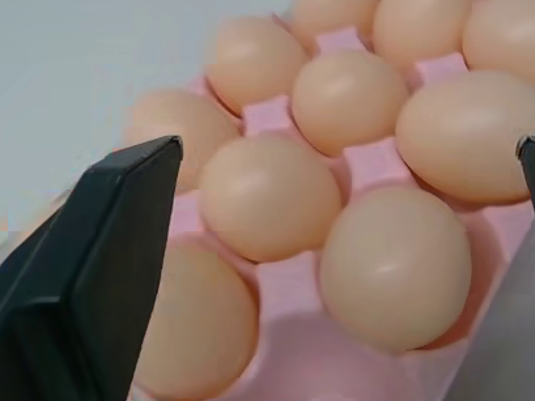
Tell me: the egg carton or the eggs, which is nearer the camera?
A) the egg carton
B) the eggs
B
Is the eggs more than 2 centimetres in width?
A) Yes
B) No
A
